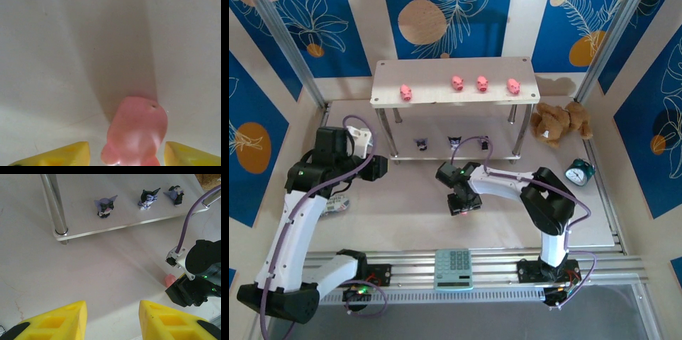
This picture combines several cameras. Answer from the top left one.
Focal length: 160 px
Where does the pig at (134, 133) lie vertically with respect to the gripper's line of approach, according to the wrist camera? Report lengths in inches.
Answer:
Up: 0.7 inches.
